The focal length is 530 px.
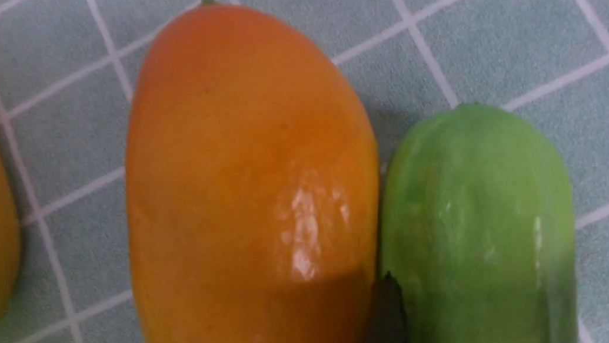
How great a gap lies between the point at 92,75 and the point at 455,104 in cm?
13.0

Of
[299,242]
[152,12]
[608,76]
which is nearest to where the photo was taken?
[299,242]

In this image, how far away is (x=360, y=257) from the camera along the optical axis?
11.2cm

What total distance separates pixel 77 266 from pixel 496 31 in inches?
6.39

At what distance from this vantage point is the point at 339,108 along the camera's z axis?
125 millimetres

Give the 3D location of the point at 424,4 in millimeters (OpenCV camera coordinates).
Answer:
(39, -54, 175)

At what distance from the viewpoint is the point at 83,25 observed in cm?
20.5

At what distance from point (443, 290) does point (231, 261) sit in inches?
1.64

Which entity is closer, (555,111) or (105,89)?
(555,111)

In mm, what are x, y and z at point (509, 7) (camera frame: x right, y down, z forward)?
(65, -52, 169)

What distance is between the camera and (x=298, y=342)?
0.104 m

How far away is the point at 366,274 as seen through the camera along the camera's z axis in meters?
0.113

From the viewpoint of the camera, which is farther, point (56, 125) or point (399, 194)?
point (56, 125)

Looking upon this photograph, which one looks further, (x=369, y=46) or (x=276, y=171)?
(x=369, y=46)

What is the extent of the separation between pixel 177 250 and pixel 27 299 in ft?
0.368

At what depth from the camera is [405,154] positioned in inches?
4.78

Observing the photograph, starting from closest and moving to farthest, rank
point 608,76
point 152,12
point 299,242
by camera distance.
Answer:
1. point 299,242
2. point 608,76
3. point 152,12

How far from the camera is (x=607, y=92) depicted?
15.8cm

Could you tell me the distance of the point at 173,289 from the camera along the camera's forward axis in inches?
4.42

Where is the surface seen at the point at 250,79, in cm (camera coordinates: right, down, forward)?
(-1.2, -2.0, 12.0)

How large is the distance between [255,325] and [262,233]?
0.059 ft

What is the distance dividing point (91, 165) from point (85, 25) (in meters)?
0.053

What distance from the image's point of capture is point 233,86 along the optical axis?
4.71 inches
